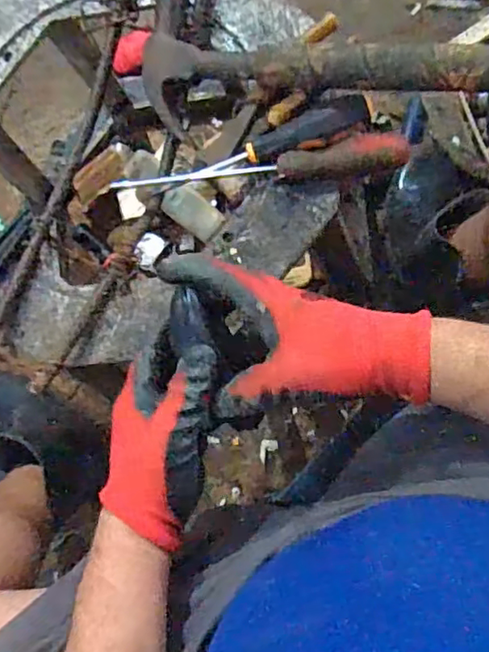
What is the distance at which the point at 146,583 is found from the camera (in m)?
0.376

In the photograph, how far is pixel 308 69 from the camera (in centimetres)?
48.4

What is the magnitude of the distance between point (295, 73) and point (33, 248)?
0.901ft

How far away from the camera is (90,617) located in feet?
1.194

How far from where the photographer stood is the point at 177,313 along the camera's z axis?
0.410m

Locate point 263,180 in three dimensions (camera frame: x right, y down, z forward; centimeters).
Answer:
(1.8, -12.4, 53.5)

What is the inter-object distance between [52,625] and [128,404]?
17.2 centimetres

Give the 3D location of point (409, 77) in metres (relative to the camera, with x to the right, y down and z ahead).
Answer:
(0.126, -0.185, 0.464)

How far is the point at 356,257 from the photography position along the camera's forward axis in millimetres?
818

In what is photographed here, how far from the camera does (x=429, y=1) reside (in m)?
0.916

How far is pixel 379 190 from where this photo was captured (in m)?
0.827

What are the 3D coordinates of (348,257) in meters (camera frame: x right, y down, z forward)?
(0.144, -0.088, 0.819)

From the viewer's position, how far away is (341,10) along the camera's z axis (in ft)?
3.116

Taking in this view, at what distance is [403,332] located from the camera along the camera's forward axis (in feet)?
1.197
